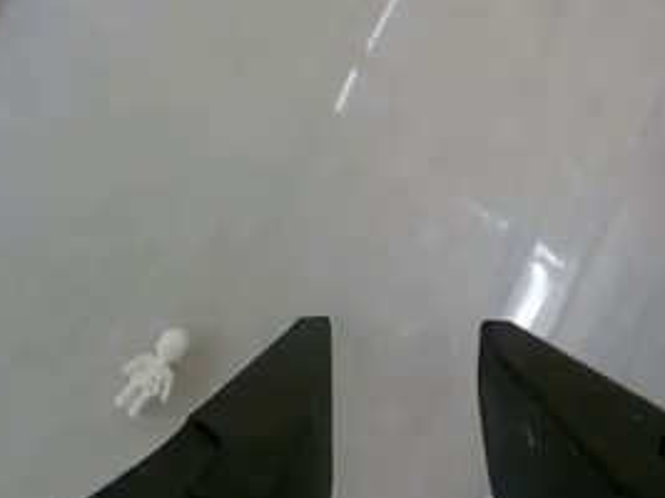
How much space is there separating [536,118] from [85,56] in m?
0.181

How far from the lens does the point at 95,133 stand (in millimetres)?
316

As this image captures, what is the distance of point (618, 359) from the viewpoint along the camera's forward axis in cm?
31.4

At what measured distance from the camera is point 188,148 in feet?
1.037

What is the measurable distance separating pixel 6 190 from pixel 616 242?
240 mm

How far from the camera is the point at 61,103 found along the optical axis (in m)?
0.316

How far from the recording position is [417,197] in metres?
0.317

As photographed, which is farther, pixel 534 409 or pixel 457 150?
pixel 457 150

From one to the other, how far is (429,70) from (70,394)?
0.615ft

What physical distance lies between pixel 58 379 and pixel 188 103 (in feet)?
0.385

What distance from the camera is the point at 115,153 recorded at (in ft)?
1.034

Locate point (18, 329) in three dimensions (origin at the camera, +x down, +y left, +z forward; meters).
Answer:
(0.031, 0.120, 0.309)

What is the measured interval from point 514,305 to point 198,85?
15.1 cm

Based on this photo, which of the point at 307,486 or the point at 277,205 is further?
the point at 277,205

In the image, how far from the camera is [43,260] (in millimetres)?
311

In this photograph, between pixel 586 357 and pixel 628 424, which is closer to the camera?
pixel 628 424

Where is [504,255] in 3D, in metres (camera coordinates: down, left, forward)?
(0.002, -0.067, 0.316)

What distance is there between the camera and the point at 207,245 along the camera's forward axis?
0.313m

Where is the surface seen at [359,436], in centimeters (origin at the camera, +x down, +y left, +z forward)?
(7.1, -1.0, 30.9)

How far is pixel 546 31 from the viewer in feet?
1.059

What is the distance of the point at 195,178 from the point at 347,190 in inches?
2.34
